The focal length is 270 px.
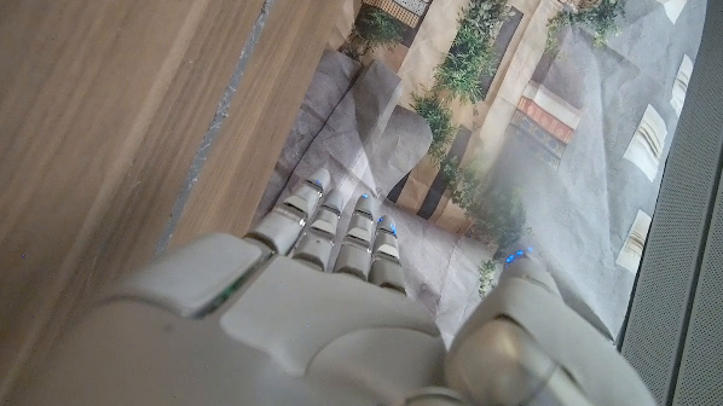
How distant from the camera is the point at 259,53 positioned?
0.279 m

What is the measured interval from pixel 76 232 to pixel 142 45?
10.1 cm

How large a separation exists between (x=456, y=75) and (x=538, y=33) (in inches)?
8.25

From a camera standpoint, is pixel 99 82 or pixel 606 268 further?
pixel 606 268

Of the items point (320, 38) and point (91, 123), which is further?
point (320, 38)

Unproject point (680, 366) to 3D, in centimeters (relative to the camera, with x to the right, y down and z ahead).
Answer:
(67.1, 31.9, 53.6)

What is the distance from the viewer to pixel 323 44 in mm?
501

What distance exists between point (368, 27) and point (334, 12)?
0.072 meters

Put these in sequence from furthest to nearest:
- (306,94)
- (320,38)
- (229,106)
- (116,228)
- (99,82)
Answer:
(306,94)
(320,38)
(229,106)
(116,228)
(99,82)

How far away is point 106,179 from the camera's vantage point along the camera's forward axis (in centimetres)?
16.1

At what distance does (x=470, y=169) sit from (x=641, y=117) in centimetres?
42.2

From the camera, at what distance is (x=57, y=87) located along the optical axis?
0.120m

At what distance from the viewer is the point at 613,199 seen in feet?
1.886

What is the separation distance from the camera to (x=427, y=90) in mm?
526

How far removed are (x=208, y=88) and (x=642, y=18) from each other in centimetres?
88.3

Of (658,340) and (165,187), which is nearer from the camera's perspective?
(165,187)

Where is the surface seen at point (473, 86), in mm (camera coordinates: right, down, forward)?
(229, -219, 546)

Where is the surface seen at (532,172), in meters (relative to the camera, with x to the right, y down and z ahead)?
(0.358, -0.059, 0.551)

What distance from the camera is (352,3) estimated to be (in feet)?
1.756

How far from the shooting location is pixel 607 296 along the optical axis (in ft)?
1.858

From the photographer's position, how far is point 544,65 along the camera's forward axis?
0.561 m

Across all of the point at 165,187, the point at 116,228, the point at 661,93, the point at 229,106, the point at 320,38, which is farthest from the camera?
the point at 661,93

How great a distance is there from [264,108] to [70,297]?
248mm
